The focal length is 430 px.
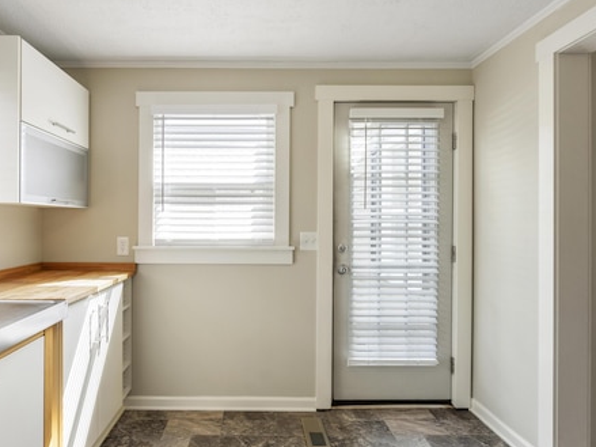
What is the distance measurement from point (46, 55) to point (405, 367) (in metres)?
3.20

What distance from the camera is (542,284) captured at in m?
2.34

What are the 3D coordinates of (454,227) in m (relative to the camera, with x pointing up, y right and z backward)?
(-0.03, 1.06, -3.10)

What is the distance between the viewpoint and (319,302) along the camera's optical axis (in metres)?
2.95

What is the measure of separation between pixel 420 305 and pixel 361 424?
0.88 meters

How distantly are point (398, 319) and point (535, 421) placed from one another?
93cm

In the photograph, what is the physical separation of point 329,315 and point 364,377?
0.51 m

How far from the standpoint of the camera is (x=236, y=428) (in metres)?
2.63

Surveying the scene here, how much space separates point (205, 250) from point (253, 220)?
1.25 ft

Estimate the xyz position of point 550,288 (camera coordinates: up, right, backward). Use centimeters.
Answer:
(-32, 123, -228)

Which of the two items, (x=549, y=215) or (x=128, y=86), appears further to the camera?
(x=128, y=86)

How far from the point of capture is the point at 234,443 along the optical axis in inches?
96.6

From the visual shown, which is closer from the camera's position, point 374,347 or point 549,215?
point 549,215

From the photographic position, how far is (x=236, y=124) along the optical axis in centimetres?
289

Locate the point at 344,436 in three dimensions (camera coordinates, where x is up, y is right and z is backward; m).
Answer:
(-1.27, 0.26, -2.61)

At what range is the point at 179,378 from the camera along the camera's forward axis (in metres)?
2.87

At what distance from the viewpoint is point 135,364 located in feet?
9.31

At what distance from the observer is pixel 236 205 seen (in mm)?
2906

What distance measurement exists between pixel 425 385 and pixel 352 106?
199 cm

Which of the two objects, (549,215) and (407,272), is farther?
(407,272)

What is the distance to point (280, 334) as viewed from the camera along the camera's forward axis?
9.70ft
